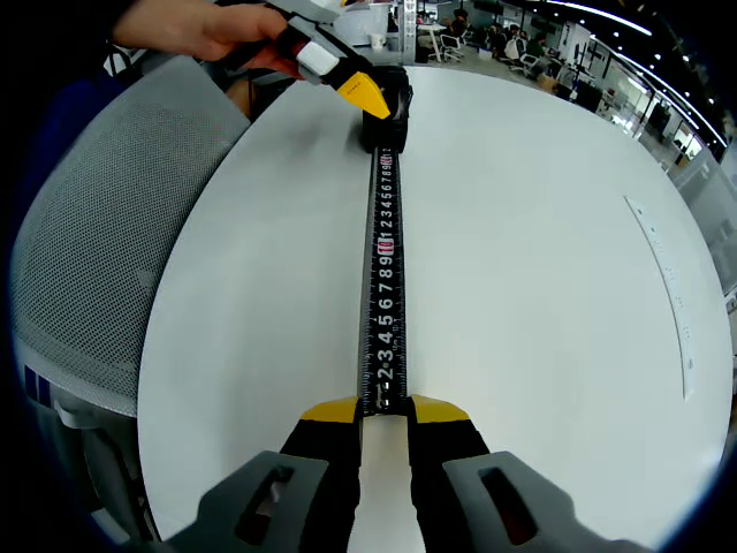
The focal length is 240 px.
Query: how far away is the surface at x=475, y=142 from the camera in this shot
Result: 23.2 cm
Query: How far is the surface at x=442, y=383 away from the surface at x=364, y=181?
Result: 17.2 cm
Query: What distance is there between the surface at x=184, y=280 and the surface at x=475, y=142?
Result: 33.2 cm
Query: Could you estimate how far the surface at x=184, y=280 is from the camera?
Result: 17.0 cm
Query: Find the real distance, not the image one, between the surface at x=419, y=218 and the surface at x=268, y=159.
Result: 19.1 cm
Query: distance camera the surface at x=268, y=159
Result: 23.8 cm
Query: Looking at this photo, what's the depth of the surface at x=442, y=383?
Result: 12.8 cm
